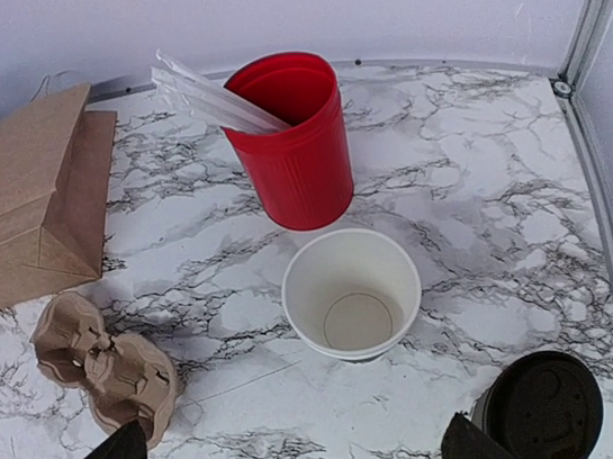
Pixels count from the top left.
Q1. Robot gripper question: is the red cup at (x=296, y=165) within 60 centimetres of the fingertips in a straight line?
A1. Yes.

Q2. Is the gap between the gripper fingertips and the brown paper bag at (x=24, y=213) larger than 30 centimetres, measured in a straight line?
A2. Yes.

